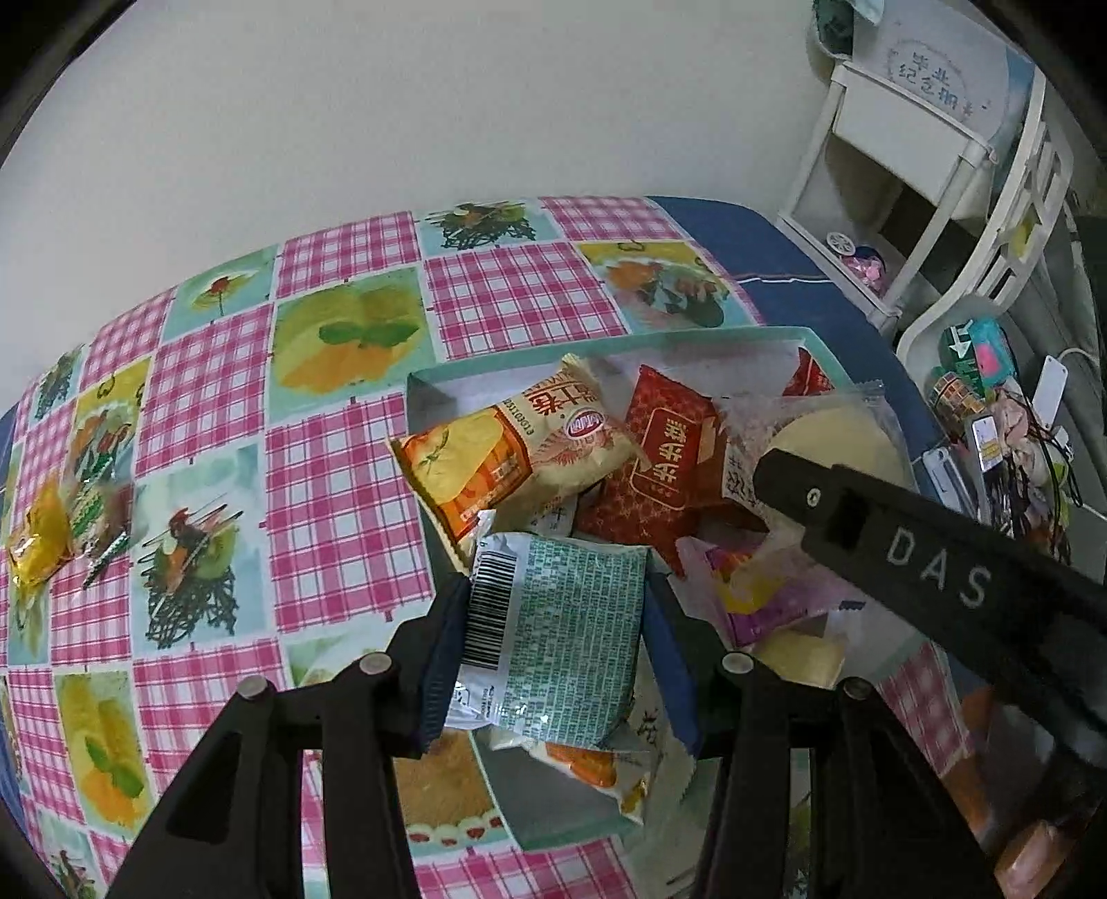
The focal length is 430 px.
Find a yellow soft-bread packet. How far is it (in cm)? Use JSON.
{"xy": [524, 453], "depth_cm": 15.5}
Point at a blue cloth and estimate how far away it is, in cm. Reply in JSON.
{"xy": [789, 292], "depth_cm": 34.6}
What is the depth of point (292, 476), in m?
0.209
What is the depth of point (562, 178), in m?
0.357
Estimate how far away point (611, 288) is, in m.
0.297
